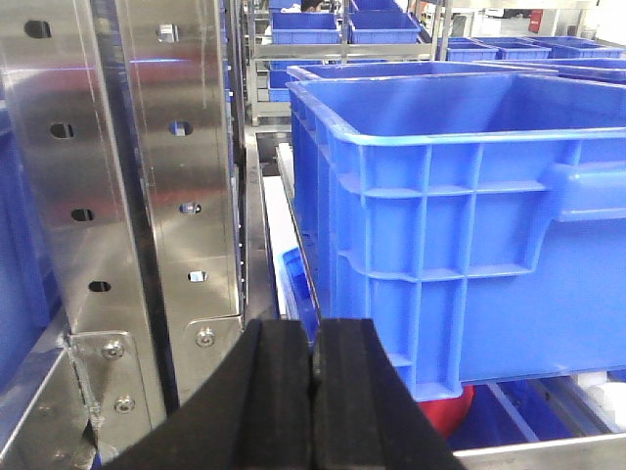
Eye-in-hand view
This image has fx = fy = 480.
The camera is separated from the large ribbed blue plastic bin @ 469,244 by 26.8 cm.
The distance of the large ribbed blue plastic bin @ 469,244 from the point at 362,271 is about 6.0 cm.
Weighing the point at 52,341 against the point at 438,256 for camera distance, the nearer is the point at 438,256.
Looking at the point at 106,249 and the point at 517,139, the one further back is the point at 106,249.
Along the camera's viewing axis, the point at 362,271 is 27.8 cm out.
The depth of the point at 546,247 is 27.8 cm.
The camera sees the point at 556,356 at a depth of 31.1 cm.
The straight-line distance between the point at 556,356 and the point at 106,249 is 28.2 cm.
